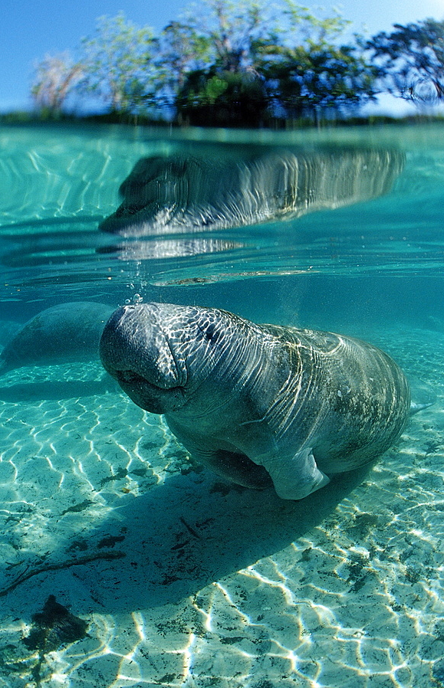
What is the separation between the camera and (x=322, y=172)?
27.8ft

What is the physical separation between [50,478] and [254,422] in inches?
149

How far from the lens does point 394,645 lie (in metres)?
3.58

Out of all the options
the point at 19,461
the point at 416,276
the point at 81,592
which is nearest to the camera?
the point at 81,592

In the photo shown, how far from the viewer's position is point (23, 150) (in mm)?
6848

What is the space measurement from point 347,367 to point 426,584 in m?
1.95

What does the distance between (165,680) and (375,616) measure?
66.0 inches

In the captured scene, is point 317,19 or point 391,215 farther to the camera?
point 391,215

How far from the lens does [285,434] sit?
400cm

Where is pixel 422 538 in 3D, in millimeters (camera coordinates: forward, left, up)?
(4661, -1921, -1865)

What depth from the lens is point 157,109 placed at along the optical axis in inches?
225

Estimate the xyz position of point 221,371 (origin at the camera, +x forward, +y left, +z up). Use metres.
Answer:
(3.62, 0.01, -0.21)

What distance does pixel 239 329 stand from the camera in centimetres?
392

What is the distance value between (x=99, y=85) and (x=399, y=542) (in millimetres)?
5664

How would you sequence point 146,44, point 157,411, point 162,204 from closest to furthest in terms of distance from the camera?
point 157,411, point 146,44, point 162,204

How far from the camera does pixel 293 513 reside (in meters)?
5.07

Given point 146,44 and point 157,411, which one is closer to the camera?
point 157,411

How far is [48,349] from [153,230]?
368cm

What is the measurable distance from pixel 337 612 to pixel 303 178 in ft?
22.8

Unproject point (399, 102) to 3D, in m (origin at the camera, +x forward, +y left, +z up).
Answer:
(6.02, -2.25, 3.06)

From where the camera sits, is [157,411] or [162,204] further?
[162,204]

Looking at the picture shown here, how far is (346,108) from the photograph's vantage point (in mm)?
6052

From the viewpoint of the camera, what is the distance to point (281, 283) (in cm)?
2806
